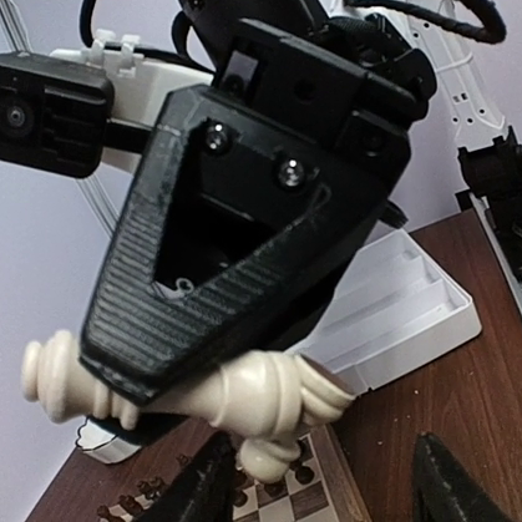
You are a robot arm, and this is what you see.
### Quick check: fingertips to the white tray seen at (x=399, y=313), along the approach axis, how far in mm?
The approach-axis offset between the TCP and the white tray seen at (x=399, y=313) is 345 mm.

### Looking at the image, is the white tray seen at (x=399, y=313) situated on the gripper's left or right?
Relative to the end effector, the white tray seen at (x=399, y=313) falls on the right.

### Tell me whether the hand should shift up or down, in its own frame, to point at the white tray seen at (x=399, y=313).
In the end effector's frame, the vertical direction toward the white tray seen at (x=399, y=313) is down.

